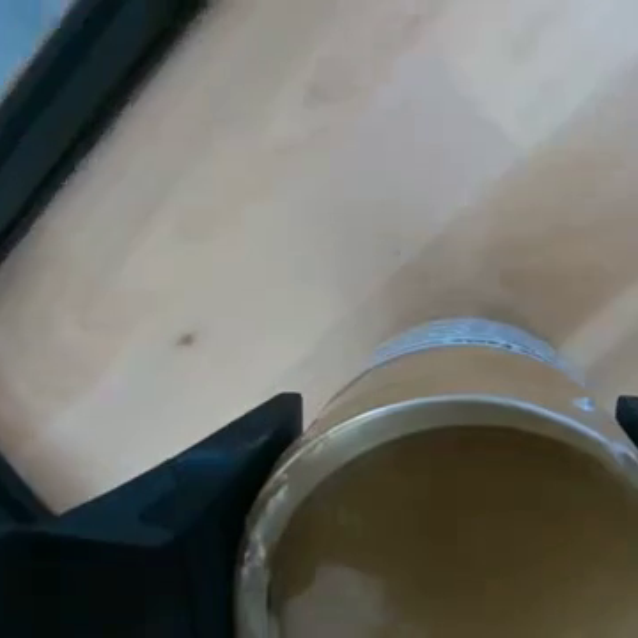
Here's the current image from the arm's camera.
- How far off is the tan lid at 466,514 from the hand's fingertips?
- About 1 in from the tan lid at 466,514.
